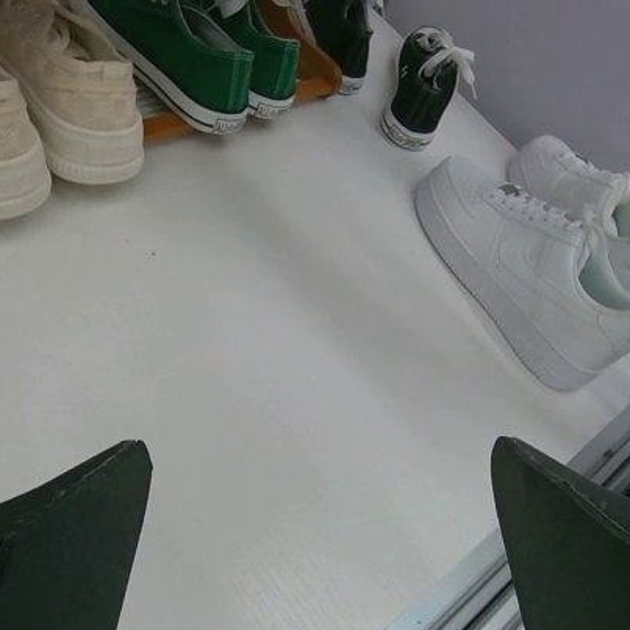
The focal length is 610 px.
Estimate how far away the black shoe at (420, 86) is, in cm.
72.0
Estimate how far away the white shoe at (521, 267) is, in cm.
54.3
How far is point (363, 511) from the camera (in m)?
0.44
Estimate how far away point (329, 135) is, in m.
0.67
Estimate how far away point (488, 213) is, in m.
0.59
